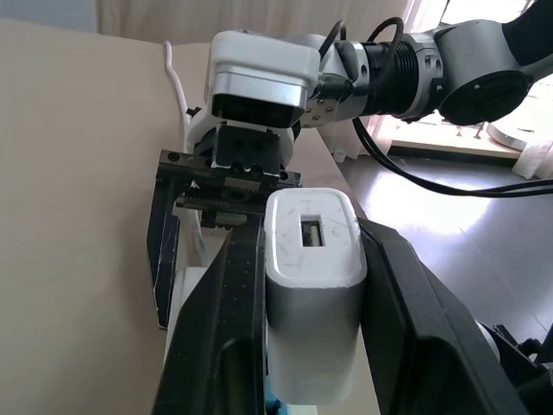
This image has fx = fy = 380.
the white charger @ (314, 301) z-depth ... 7.9 centimeters.
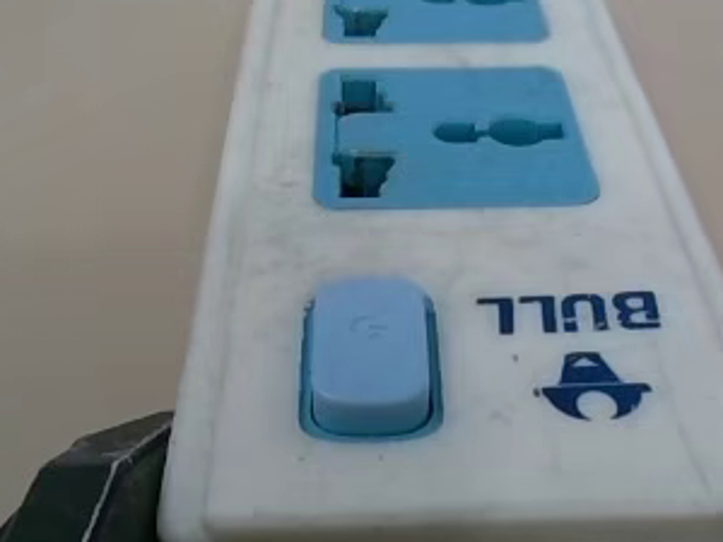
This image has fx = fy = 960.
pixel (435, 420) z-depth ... 8.2 centimeters.
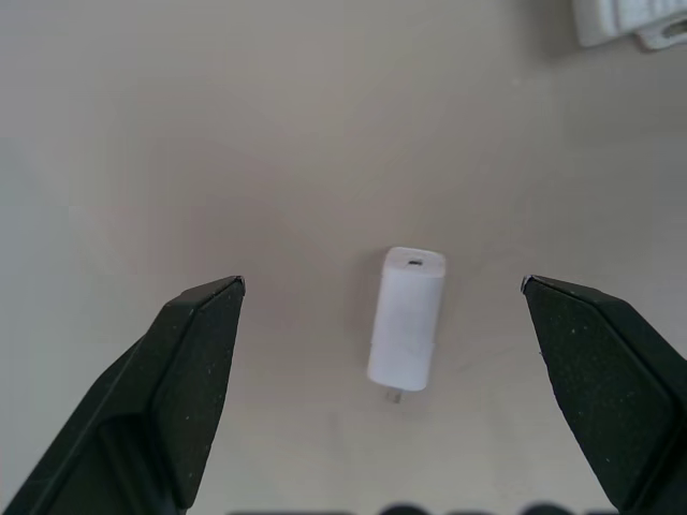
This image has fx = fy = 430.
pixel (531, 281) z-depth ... 9.8 centimeters.
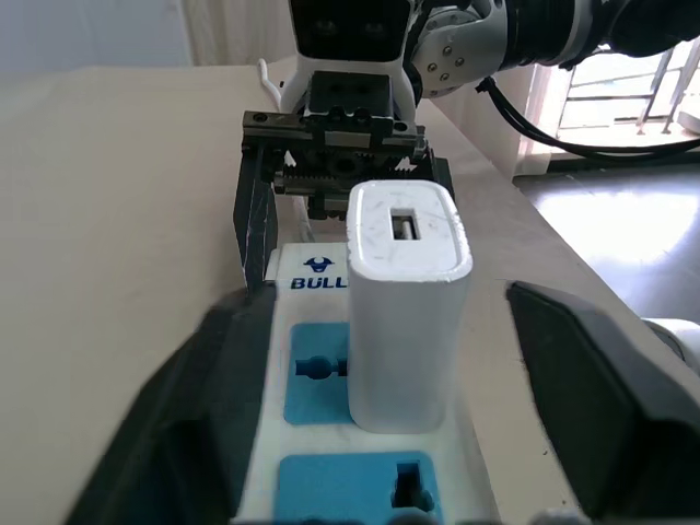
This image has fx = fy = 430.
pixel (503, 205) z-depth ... 26.0 centimeters.
